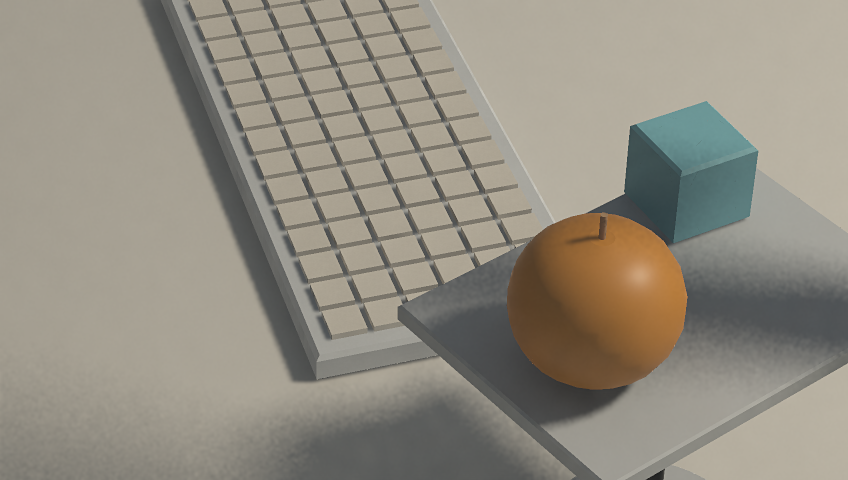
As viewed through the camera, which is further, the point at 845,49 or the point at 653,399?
the point at 845,49

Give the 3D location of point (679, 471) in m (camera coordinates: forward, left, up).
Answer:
(1.018, -0.105, -0.095)

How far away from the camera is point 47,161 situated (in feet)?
3.872

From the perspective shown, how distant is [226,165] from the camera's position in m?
1.181

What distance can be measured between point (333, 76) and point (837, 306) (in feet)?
1.208

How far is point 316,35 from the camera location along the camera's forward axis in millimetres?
1235

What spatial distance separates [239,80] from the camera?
1.205 metres

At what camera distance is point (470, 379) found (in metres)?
0.888

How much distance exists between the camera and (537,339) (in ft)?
2.794

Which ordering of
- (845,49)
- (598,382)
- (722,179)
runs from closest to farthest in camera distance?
(598,382) < (722,179) < (845,49)

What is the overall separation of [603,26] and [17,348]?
367 mm

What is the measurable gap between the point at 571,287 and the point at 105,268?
0.340m

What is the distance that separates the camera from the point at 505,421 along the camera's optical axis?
3.446 ft

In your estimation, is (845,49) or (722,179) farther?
(845,49)

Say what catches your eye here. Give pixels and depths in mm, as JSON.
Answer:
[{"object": "block", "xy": [690, 171], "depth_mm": 920}]

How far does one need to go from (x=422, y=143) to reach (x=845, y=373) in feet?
0.753

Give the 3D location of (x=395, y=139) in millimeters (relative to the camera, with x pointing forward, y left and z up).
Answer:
(1171, 13, 47)

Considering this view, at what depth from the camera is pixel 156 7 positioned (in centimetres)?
128.0
